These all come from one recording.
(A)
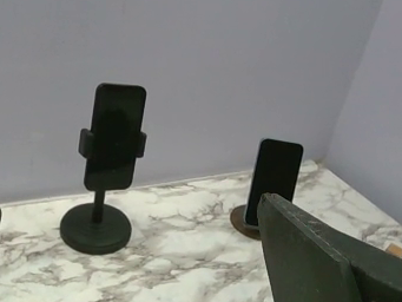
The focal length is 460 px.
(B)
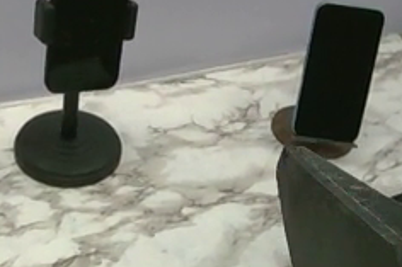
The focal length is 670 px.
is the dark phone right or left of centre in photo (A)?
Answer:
left
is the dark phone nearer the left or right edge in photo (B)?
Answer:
right
